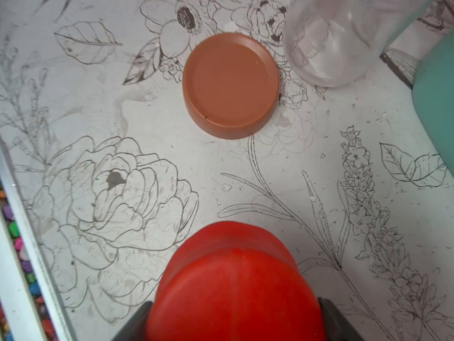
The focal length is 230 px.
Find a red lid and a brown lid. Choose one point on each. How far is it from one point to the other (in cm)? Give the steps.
Red lid: at (236, 337), depth ≈ 7.9 cm
Brown lid: at (231, 73), depth ≈ 19.7 cm
Gap in the image plane ≈ 13.4 cm
Depth gap = 19.7 - 7.9 = 11.8 cm
Distance = √(gap in the image plane² + depth gap²) = √(13.4² + 11.8²) = 17.9 cm
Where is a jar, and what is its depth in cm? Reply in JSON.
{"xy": [349, 15], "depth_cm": 13.9}
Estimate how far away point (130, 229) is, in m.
0.196
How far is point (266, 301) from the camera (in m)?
0.080
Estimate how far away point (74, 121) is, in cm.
20.5
